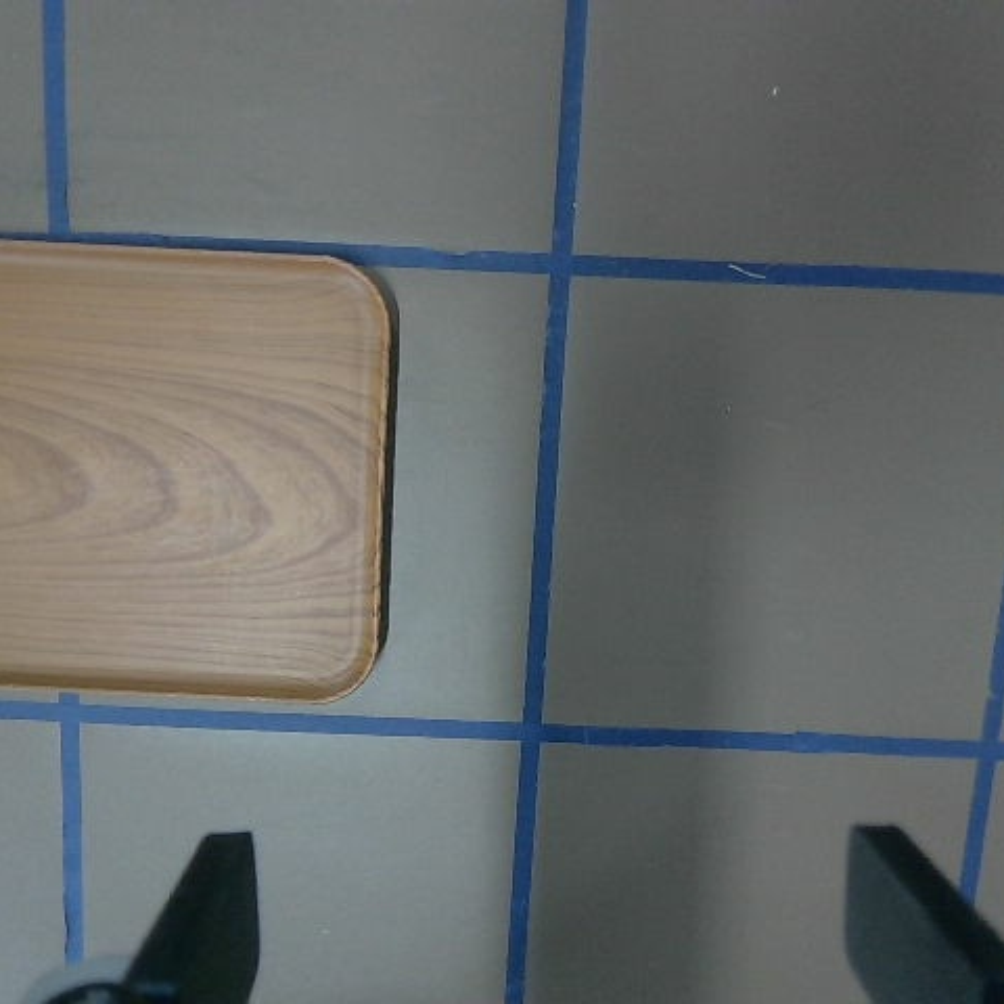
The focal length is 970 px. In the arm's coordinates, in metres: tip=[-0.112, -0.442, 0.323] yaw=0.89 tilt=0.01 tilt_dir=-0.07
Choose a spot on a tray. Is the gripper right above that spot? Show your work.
Tray: at (90, 463)
Where the gripper would land: (495, 537)
Gap right in the image: about -0.203 m
Gap up in the image: about 0.043 m
Image right, in the arm's axes = (cos(yaw), sin(yaw)) = (cos(0.89), sin(0.89)) = (0.629, 0.777)
Image up, in the arm's axes = (-sin(yaw), cos(yaw)) = (-0.777, 0.629)
Move = gap right * image right + gap up * image up = -0.203 * (0.629, 0.777) + 0.043 * (-0.777, 0.629) = (-0.161, -0.131) m
Goal = tip + move = (-0.112, -0.442) + (-0.161, -0.131) = (-0.273, -0.573) m
Distance to move = sqrt((-0.161)^2 + (-0.131)^2) = 0.208 m
Lined up (within 0.02 m)? 0.208 >= 0.02, so no
